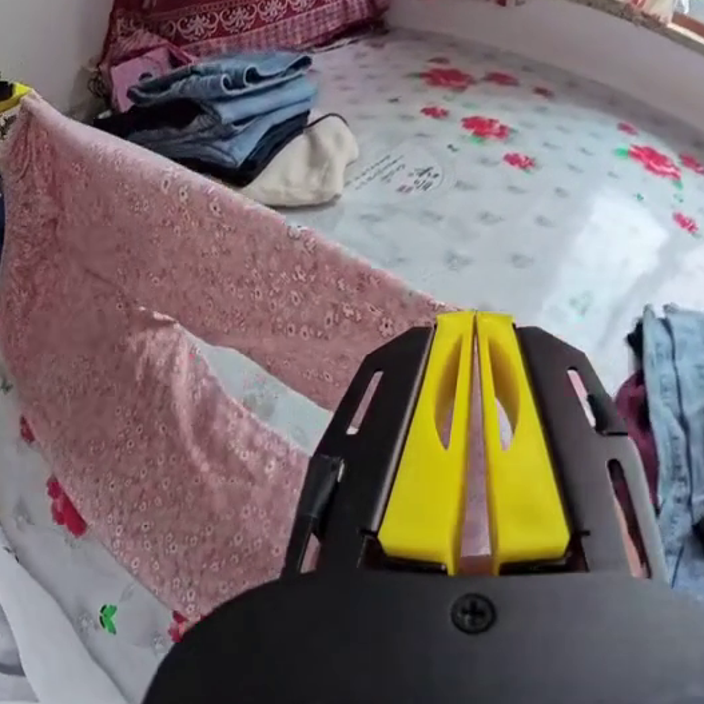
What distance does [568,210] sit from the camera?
0.670 m

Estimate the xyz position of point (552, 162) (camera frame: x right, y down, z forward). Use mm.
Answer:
(479, -478, 766)

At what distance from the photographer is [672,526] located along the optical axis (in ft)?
1.058

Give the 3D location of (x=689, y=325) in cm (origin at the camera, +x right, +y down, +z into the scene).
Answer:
(56.6, -3.7, 46.1)

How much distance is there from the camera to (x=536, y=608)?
0.042m

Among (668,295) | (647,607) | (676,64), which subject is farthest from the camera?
(676,64)

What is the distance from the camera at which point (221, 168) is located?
25.59 inches

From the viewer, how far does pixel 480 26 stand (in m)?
1.106

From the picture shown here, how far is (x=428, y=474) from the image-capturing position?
2.80 inches

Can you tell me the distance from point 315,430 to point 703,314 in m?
0.684

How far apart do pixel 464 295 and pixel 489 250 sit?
12.4cm

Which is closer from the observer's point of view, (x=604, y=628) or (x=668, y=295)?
(x=604, y=628)

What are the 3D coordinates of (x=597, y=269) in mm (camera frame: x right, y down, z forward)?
(451, -153, 583)

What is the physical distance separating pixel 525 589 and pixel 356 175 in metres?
0.832

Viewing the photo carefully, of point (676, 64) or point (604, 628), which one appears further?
point (676, 64)

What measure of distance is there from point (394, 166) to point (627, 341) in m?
0.607

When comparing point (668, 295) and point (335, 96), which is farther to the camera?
point (335, 96)

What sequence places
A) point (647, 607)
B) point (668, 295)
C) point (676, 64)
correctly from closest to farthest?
point (647, 607), point (668, 295), point (676, 64)

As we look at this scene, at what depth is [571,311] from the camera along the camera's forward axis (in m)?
0.542

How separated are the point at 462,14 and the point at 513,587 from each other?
180.0 cm

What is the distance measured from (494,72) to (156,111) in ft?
3.749

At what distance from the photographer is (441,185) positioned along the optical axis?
0.731 meters

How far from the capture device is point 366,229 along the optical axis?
0.674 metres
